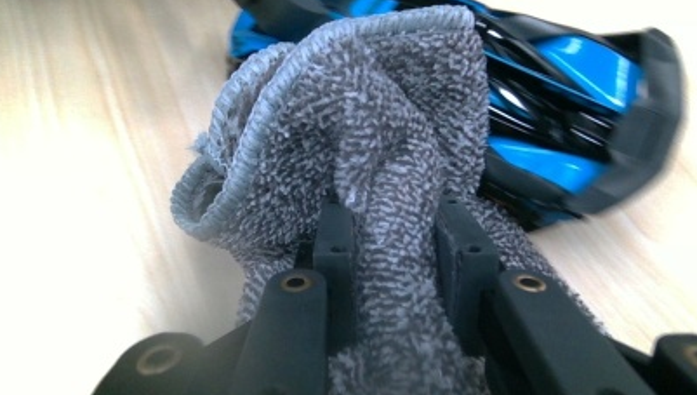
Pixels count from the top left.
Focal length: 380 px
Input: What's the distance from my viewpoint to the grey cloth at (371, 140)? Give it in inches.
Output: 3.1
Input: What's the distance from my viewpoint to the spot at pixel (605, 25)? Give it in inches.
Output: 6.2
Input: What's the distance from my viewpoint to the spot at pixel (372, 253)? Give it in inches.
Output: 3.0
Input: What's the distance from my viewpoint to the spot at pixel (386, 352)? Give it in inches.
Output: 2.6
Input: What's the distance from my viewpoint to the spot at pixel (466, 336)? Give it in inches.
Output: 2.8
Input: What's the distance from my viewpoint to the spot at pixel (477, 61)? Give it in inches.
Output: 3.2
